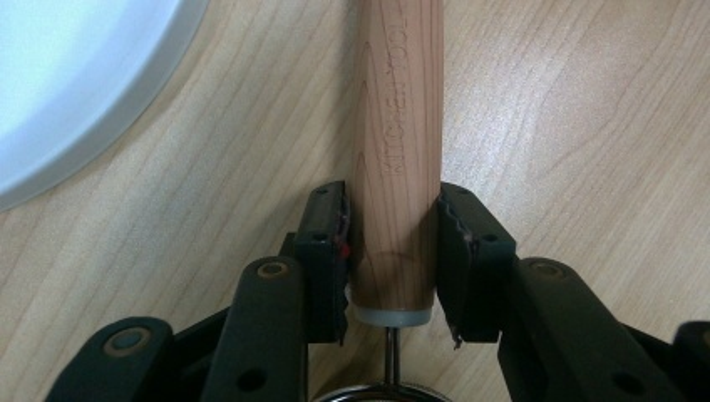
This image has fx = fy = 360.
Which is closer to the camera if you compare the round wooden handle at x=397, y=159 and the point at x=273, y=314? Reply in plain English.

Between the round wooden handle at x=397, y=159 and the point at x=273, y=314, the one that comes first in depth is the point at x=273, y=314.

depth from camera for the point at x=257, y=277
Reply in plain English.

The depth at the point at x=257, y=277 is 6.7 centimetres.

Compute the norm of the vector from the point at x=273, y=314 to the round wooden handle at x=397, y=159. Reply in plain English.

From the point at x=273, y=314 to the round wooden handle at x=397, y=159 it is 4.1 centimetres.

